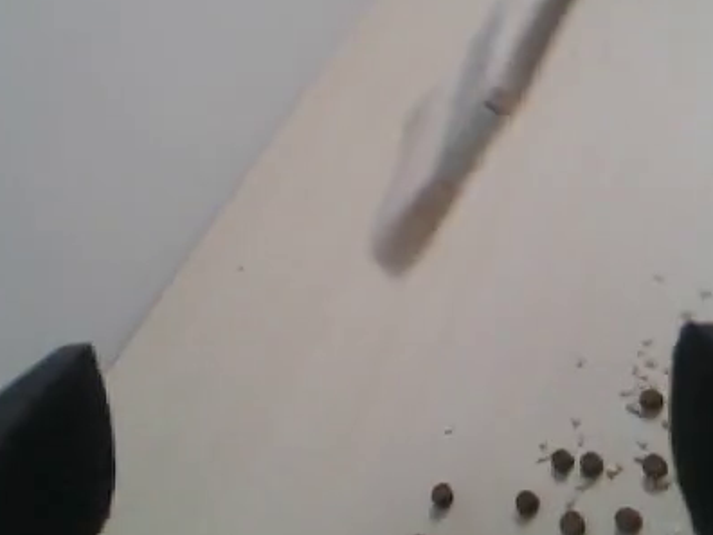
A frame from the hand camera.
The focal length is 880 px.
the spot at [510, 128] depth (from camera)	18.8 inches.
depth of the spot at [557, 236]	15.5 inches.
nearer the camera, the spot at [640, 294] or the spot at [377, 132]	The spot at [640, 294].
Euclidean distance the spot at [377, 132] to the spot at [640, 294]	9.8 inches.
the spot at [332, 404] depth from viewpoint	15.6 inches.
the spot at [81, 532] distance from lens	4.5 inches.
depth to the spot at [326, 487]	14.3 inches.
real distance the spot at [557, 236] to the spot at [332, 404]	4.9 inches.
